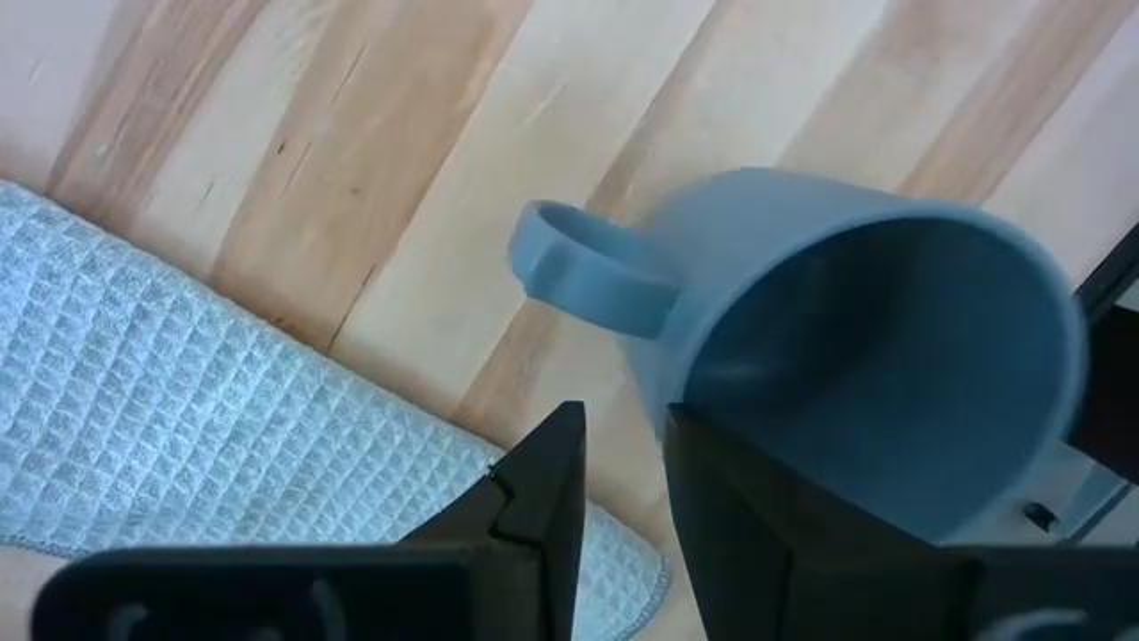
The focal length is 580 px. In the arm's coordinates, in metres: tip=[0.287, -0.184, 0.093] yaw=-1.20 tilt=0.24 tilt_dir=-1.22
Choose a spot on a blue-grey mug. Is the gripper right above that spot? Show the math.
Blue-grey mug: at (855, 357)
Spot straight below the gripper: (542, 294)
Error right in the image ≈ 0.078 m
Error up in the image ≈ -0.008 m
Image right, in the arm's axes = (cos(yaw), sin(yaw)) = (cos(-1.20), sin(-1.20)) = (0.362, -0.932)
Image up, in the arm's axes = (-sin(yaw), cos(yaw)) = (0.932, 0.362)
Move = error right × image right + error up × image up = 0.078 × (0.362, -0.932) + (-0.008) × (0.932, 0.362) = (0.021, -0.076) m
Goal = tip + move = (0.287, -0.184) + (0.021, -0.076) = (0.308, -0.260) m
Distance to move = √(0.021² + (-0.076)²) = 0.079 m
Lined up (within 0.02 m)? 0.079 ≥ 0.02, so no
